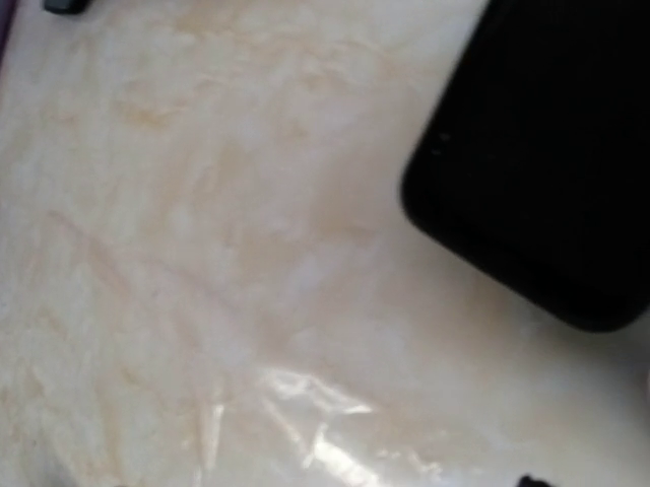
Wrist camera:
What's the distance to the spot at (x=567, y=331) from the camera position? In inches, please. Estimated at 4.9 in.
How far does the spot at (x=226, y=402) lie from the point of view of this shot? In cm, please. Maybe 20.0 cm.
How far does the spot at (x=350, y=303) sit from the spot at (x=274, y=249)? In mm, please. Close to 40 mm.
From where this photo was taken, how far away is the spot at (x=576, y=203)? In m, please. That's 0.123 m.
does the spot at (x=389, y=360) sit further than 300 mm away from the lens No
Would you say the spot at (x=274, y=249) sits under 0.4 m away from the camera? Yes
